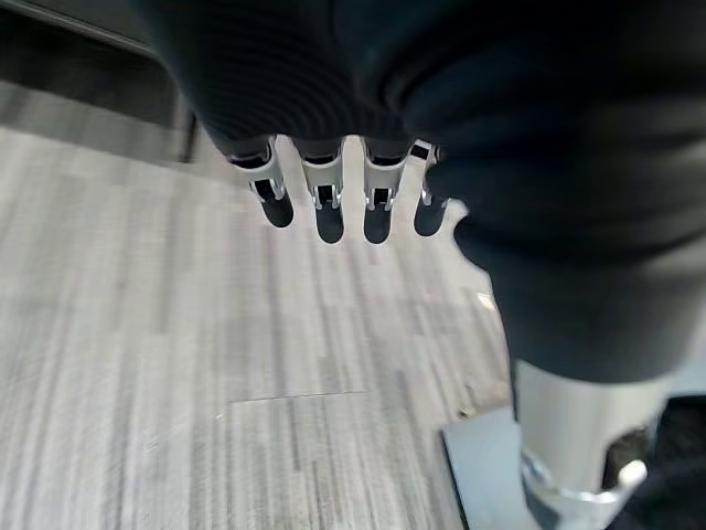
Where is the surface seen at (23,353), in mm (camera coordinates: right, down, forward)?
(-474, 98, 484)

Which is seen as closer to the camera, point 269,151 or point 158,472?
point 269,151

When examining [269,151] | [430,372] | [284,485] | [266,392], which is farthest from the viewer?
[430,372]

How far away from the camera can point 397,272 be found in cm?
98.8

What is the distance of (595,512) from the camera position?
8.1cm

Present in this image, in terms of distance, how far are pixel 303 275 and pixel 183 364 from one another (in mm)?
318

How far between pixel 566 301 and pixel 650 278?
0.037 ft

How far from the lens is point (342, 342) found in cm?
76.8

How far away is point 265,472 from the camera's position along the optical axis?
56.6 cm

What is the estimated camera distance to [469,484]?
64.5 centimetres

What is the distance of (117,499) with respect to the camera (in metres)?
0.46

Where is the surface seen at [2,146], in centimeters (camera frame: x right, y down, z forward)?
(-63.6, -24.4, 60.6)

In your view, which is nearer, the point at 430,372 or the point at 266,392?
the point at 266,392

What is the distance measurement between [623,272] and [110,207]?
0.80 meters

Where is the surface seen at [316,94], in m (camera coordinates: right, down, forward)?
(-0.009, -0.037, 0.068)

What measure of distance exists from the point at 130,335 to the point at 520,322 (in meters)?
0.65

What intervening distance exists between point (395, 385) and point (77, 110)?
0.89 meters

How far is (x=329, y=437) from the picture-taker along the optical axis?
2.127 ft

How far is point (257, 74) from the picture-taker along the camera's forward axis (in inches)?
2.50

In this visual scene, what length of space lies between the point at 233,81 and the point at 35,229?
722 mm

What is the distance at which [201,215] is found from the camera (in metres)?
0.74

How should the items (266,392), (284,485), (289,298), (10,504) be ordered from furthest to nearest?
1. (289,298)
2. (266,392)
3. (284,485)
4. (10,504)

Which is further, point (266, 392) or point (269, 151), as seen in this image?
point (266, 392)
